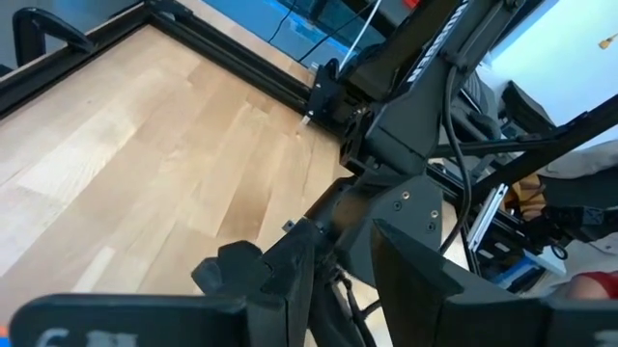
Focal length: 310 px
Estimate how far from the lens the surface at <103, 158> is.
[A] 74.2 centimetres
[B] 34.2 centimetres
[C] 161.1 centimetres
B
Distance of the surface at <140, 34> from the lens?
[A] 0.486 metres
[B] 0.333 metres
A
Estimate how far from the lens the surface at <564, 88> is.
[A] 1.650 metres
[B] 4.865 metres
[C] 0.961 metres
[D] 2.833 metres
D
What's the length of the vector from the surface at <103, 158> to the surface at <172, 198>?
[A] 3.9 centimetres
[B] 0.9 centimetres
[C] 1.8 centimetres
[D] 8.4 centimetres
D
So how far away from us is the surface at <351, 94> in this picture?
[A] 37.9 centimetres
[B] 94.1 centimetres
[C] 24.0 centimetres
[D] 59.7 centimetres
D
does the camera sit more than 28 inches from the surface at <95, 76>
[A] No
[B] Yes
A
